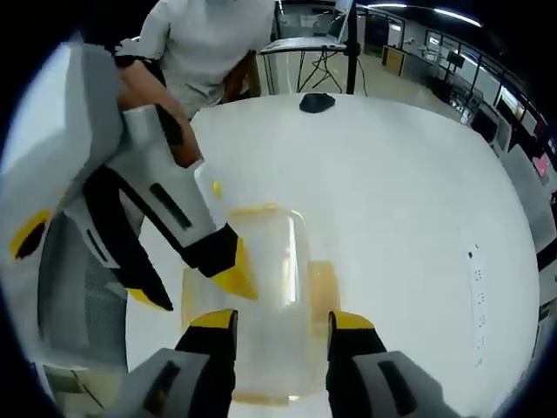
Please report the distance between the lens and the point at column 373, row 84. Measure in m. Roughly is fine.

1.82

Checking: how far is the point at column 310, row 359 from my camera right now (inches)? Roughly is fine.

6

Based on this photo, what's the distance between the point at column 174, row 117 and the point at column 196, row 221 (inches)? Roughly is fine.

2

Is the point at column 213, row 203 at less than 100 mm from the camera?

yes

